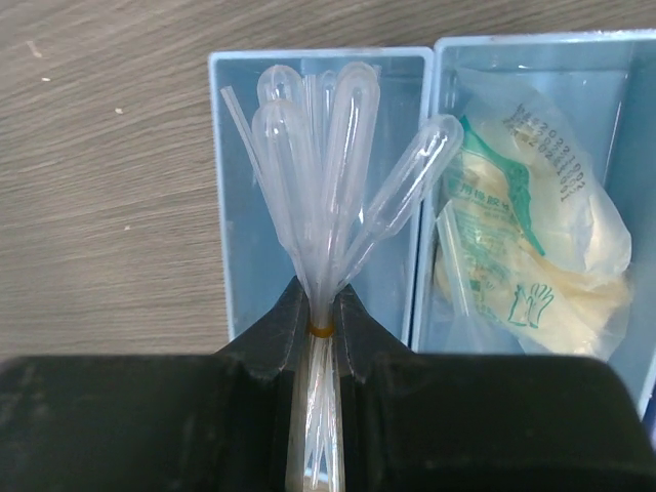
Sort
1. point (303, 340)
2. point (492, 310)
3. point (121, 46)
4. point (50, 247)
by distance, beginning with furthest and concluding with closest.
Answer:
point (50, 247) > point (121, 46) > point (492, 310) > point (303, 340)

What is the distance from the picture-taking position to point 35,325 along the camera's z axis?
0.32 meters

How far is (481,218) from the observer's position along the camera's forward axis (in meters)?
0.16

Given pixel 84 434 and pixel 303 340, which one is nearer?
pixel 84 434

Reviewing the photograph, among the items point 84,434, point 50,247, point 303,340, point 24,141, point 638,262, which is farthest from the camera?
point 50,247

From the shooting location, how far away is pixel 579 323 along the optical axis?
0.14 metres

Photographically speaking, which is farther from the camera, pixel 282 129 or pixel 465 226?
pixel 465 226

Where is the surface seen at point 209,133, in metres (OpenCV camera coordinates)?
(-0.067, -0.062, 0.223)

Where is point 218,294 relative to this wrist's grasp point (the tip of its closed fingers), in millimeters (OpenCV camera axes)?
(-67, 13, 104)

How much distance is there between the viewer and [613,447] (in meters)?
0.03

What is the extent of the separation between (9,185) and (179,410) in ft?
1.10

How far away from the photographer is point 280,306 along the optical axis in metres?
0.12

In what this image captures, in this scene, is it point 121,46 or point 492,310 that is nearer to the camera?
point 492,310

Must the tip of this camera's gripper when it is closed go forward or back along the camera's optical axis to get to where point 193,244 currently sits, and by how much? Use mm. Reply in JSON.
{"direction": "forward", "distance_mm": 99}

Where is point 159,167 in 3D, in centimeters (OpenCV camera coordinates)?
(-10.2, -4.7, 23.9)

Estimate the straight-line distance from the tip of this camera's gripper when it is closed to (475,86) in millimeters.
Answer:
99

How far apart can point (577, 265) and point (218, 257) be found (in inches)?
7.44

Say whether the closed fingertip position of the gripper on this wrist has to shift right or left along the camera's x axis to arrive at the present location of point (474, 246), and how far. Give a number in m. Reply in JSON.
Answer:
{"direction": "right", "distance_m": 0.061}

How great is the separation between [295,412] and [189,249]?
18.6 cm

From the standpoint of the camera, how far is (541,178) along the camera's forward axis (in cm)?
13.3

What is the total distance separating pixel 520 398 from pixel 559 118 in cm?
12.0

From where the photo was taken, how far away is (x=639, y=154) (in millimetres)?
148

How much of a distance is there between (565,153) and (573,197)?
0.047 feet

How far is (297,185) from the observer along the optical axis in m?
0.12

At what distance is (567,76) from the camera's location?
16.4 cm

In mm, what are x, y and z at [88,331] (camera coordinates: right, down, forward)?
(-183, 65, 302)
